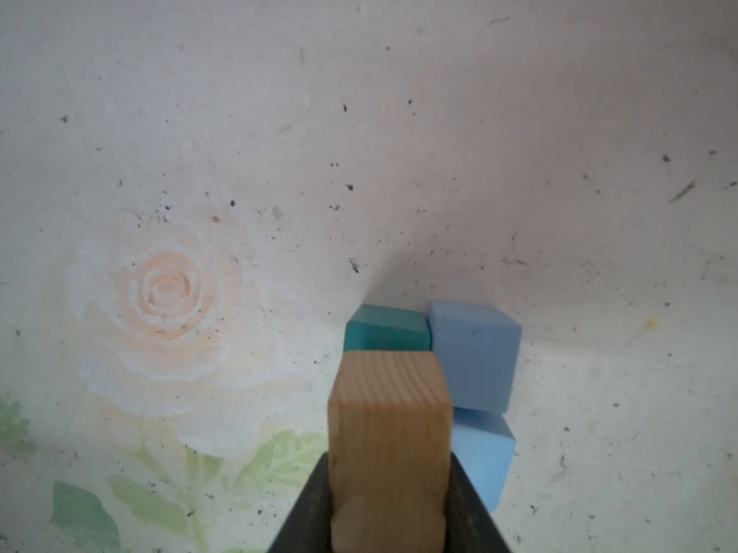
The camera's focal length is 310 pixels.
(1) How far into the scene is the tan brick @ <388, 432>, counting from the camera, in millimeters?
Solution: 71
(2) Please tell me the depth of the surface at <33, 373> as seen from the camera. [millimeters]
Solution: 161
(3) Depth to the surface at <112, 474>, please. [millimeters]
Solution: 162
(4) which one closer to camera, the teal cube @ <386, 328> or the surface at <364, 373>?
Solution: surface at <364, 373>
